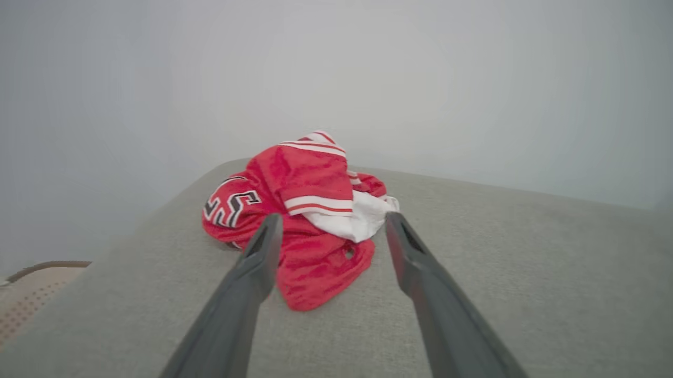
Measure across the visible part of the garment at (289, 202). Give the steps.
Physical span ≈ 17.1 cm
Edges: (247, 165), (364, 270)
Span in the image = √((364 − 247)² + (270 − 165)²) = 157 px
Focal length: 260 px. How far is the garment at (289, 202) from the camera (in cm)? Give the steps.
Distance from the camera = focal length × physical span ÷ span in the image = 260 × 17.1 ÷ 157 = 28.3 cm
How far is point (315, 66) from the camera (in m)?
0.555
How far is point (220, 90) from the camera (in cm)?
61.5
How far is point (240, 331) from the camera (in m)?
0.064
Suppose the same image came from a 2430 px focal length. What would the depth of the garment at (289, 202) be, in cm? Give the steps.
Distance from the camera = focal length × physical span ÷ span in the image = 2430 × 17.1 ÷ 157 = 264.7 cm
